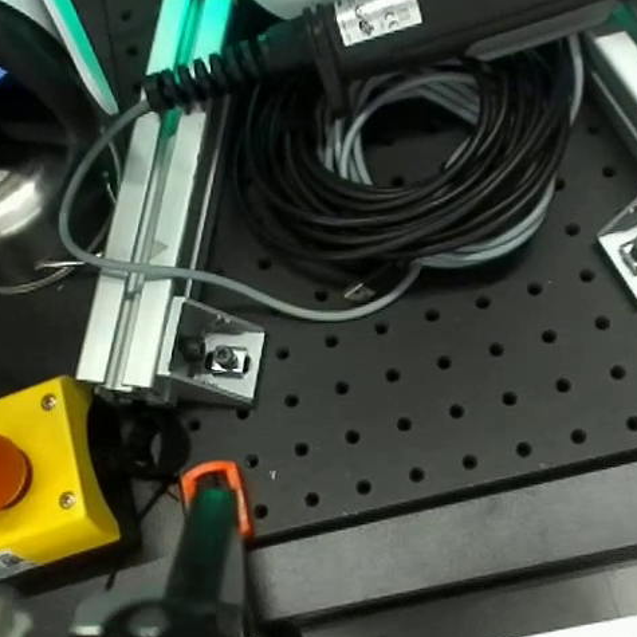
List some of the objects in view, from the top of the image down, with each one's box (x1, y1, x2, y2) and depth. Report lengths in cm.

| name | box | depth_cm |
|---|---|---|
| coiled black cable | [58, 40, 583, 323] | 46.6 |
| coiled black cable | [231, 44, 578, 264] | 48.5 |
| metal angle bracket | [157, 296, 266, 408] | 48.2 |

